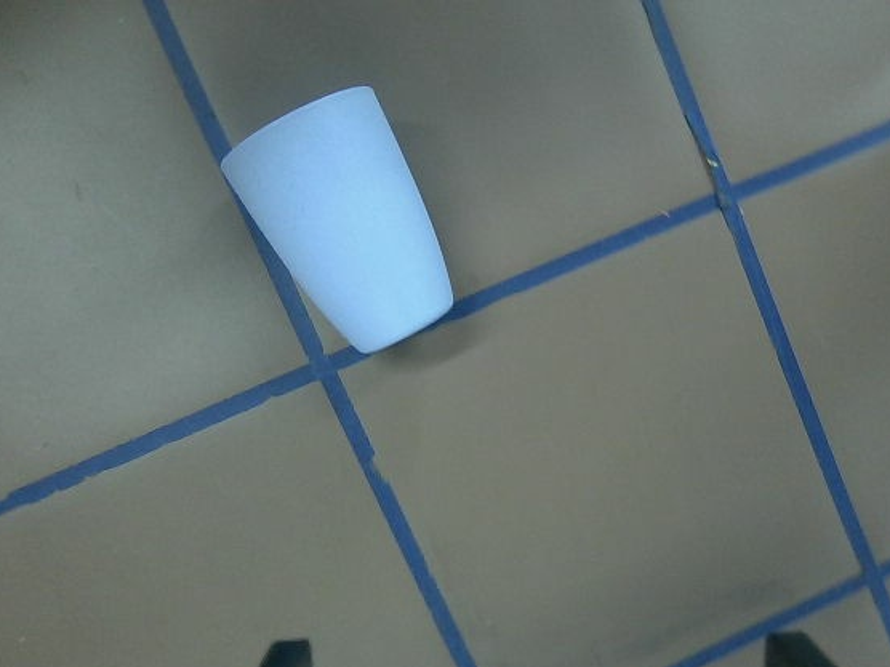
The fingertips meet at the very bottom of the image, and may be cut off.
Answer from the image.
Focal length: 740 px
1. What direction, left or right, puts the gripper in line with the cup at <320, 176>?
left
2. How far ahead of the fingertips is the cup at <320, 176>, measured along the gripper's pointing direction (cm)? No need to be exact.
17
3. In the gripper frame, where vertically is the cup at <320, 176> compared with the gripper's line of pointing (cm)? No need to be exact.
up: 13
